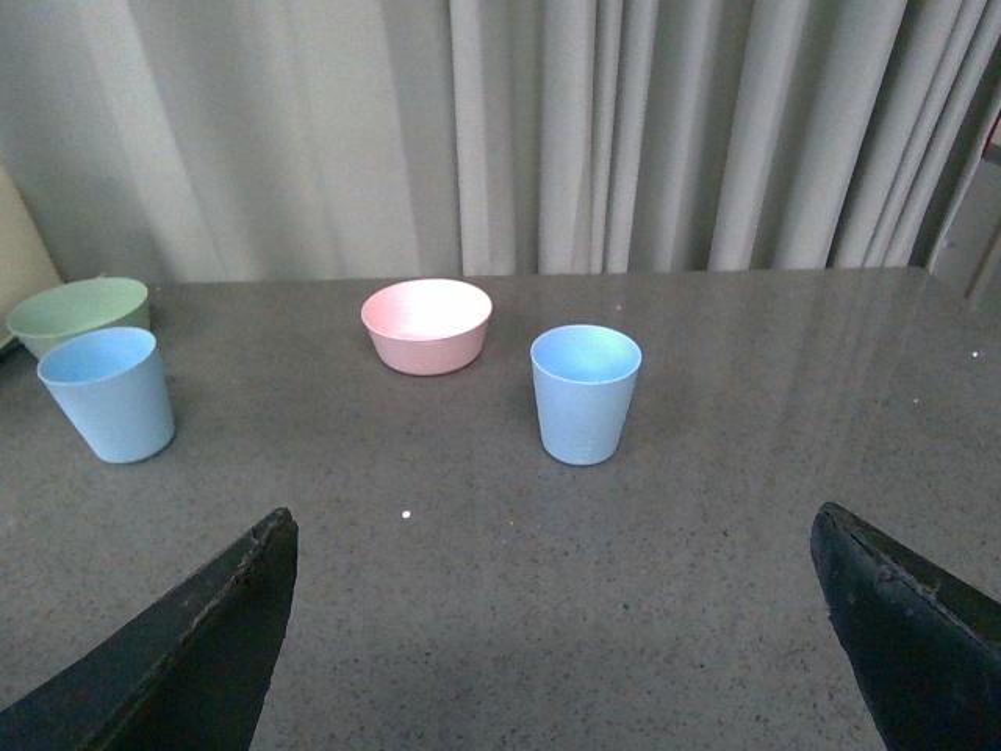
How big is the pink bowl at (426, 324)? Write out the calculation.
Real size ≈ 11.2 cm
Edge pixels: (366, 326), (485, 326)
Apparent size = 485 - 366 = 119 px
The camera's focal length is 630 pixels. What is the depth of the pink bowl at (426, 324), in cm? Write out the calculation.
Depth = focal length × real size / apparent size = 630 × 11.2 / 119 = 59.3 cm
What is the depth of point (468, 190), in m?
0.686
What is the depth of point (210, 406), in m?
0.528
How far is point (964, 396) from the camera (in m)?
0.531
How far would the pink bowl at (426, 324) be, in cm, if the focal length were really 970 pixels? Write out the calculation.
Depth = focal length × real size / apparent size = 970 × 11.2 / 119 = 91.3 cm
